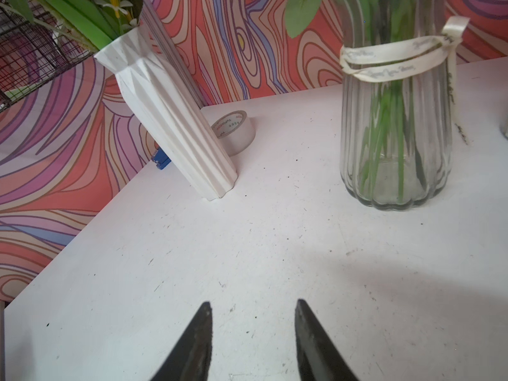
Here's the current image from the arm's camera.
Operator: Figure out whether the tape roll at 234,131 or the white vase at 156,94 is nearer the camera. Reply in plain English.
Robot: For the white vase at 156,94 versus the tape roll at 234,131, closer to the camera is the white vase.
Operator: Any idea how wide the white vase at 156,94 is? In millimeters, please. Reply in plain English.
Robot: Width-wise, the white vase at 156,94 comes in at 78 mm.
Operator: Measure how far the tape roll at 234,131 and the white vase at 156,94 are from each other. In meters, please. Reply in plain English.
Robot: A straight line from the tape roll at 234,131 to the white vase at 156,94 would be 0.178 m long.
